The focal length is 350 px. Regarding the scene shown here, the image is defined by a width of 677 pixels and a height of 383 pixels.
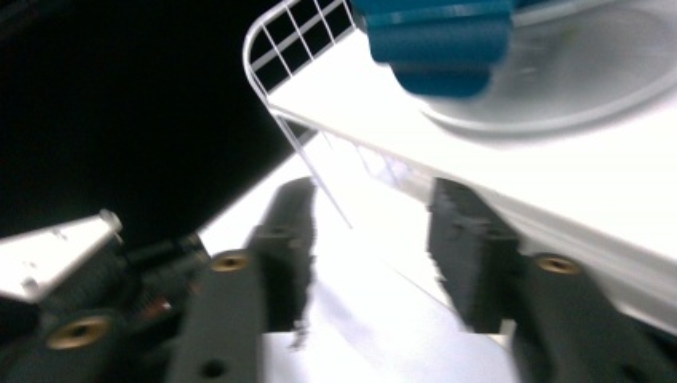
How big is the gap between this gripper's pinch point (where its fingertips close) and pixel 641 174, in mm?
95

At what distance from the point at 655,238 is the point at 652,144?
1.62 inches

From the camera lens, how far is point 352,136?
20.6 cm

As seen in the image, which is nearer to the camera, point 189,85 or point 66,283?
point 66,283

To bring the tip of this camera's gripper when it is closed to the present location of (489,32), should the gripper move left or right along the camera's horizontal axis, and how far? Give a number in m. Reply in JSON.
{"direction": "right", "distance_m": 0.036}

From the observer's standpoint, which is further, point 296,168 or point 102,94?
point 102,94

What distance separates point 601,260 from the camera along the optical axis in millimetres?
273

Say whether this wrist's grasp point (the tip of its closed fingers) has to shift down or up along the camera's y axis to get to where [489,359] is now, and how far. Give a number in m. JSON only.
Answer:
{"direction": "down", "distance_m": 0.127}

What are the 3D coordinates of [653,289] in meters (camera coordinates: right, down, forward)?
(0.227, 0.071, 0.248)

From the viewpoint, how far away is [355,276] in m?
0.38

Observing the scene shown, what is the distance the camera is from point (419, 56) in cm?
12.2

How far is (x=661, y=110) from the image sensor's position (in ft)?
0.38

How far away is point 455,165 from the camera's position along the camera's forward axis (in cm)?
15.2

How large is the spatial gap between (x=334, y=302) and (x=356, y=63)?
23.8cm

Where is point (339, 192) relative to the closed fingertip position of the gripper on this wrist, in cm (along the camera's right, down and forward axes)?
(-0.7, -0.5, 36.5)

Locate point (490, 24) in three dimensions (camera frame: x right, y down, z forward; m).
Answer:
(0.045, -0.049, 0.101)

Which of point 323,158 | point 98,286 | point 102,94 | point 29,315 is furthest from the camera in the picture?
point 102,94

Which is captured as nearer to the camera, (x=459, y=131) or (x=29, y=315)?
(x=459, y=131)

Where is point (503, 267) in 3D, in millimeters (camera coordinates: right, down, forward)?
(35, 16, 72)

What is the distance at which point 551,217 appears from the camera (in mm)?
108

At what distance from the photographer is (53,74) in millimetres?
665

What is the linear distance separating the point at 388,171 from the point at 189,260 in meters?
0.28

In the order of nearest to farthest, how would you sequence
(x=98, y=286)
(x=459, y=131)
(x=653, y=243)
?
(x=653, y=243) < (x=459, y=131) < (x=98, y=286)

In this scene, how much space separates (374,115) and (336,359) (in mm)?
234

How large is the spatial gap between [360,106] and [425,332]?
20.8 centimetres

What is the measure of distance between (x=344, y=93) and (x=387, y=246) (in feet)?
0.61

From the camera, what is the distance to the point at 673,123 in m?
0.12
